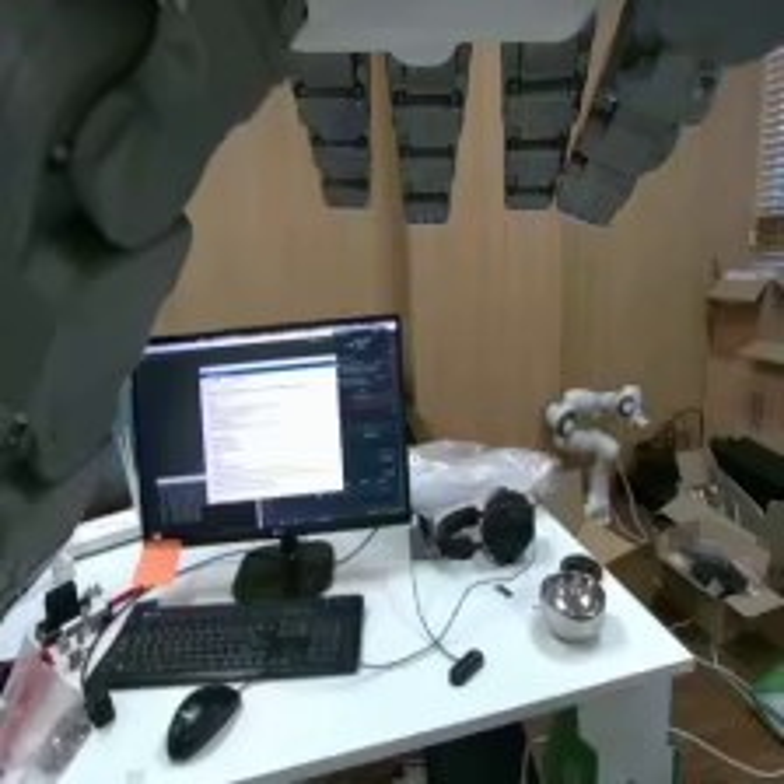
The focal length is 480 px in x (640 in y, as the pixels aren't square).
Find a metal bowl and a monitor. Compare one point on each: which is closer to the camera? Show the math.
Metal bowl: pixel (572, 603), depth ≈ 81.8 cm
Monitor: pixel (285, 435), depth ≈ 98.5 cm
Compare the depths: 81.8 < 98.5
Closer to the camera: metal bowl
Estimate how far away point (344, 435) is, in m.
0.990
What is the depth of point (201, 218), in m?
2.576
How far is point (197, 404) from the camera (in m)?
0.976
